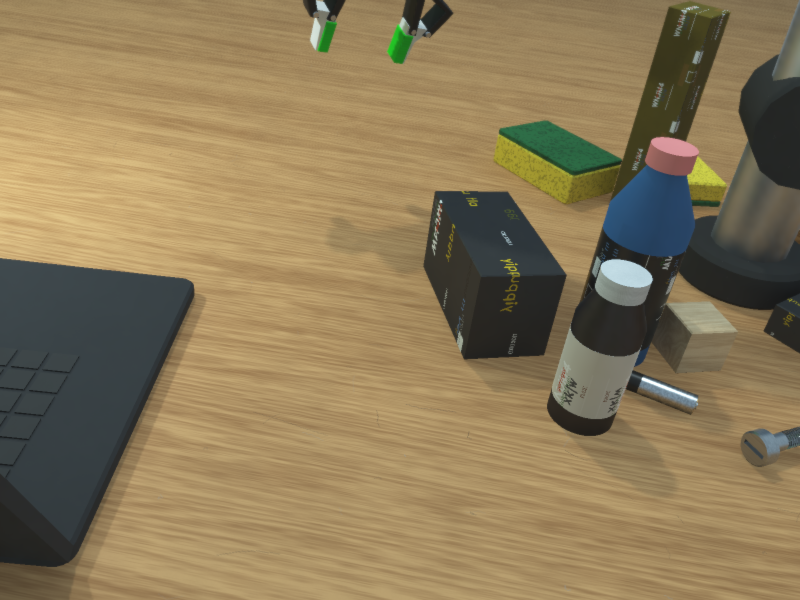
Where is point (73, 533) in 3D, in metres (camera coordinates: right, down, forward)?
(-0.159, 0.113, 0.367)

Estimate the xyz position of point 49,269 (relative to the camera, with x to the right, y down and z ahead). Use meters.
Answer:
(-0.254, -0.022, 0.546)

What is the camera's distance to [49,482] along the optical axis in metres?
0.390

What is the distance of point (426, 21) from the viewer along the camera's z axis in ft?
2.166

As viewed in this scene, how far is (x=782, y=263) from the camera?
0.634 metres

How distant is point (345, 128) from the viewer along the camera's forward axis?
860mm

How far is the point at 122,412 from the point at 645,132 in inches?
20.83

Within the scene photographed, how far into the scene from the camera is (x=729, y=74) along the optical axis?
48.76 inches

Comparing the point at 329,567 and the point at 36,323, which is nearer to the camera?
the point at 329,567

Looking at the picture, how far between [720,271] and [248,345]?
15.34 inches

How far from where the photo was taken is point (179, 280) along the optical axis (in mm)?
553

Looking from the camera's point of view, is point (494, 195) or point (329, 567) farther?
point (494, 195)

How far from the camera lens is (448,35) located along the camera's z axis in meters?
1.238

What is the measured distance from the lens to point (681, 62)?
0.667m

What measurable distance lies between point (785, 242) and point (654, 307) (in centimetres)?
18.6

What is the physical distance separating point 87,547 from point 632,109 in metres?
0.897

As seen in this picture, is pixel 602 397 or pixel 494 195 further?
pixel 494 195
